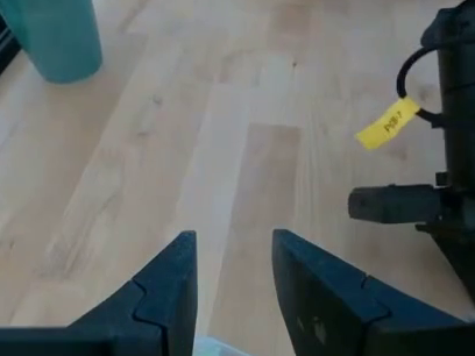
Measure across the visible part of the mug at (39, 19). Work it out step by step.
Physical size ≈ 8.0 cm
Opposite edges: (9, 26), (92, 9)
Size in pixels = sqrt((92 - 9)^2 + (26 - 9)^2) = 85 px
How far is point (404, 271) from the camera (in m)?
0.261
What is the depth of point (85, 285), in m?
0.274
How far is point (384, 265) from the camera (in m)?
0.265
